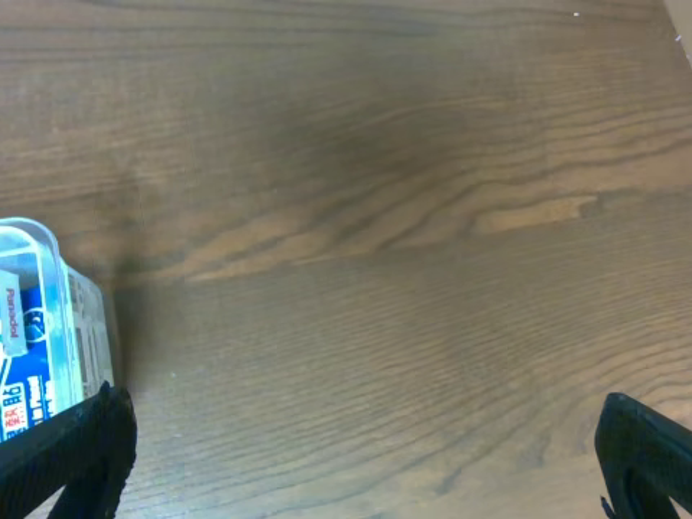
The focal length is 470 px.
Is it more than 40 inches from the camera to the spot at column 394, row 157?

No

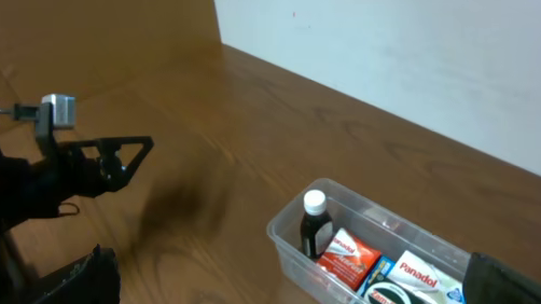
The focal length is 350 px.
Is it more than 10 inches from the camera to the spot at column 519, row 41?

Yes

